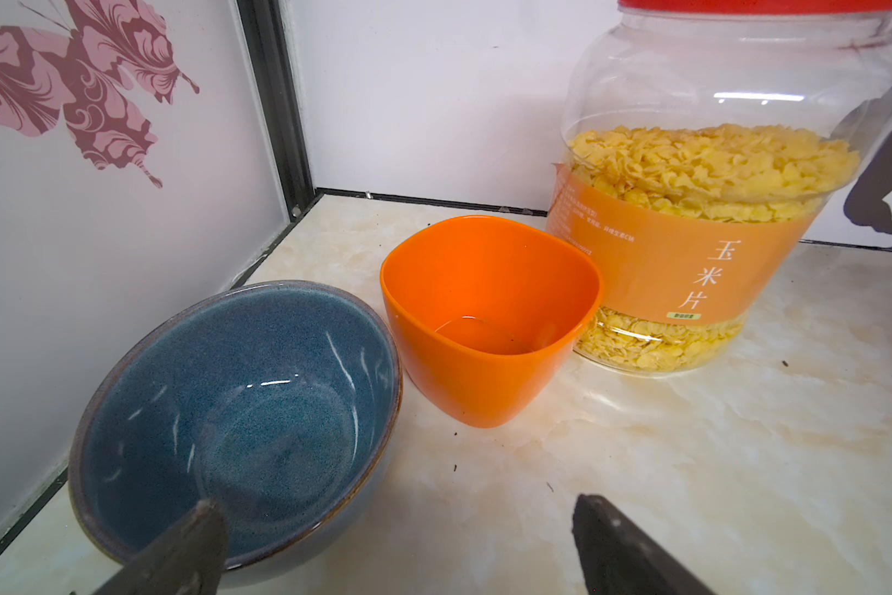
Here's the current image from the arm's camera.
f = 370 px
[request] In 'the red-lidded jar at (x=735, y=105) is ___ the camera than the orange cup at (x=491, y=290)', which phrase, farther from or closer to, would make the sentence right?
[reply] closer to
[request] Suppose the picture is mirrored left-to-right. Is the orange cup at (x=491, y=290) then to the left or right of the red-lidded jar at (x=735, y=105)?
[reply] right
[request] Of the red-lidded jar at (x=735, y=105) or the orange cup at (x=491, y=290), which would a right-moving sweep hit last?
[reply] the red-lidded jar
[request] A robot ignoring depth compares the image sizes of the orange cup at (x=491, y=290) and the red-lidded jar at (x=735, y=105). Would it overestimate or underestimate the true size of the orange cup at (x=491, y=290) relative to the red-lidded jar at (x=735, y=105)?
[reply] underestimate
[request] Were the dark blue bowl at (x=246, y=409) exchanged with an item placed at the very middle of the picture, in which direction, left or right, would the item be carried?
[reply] left
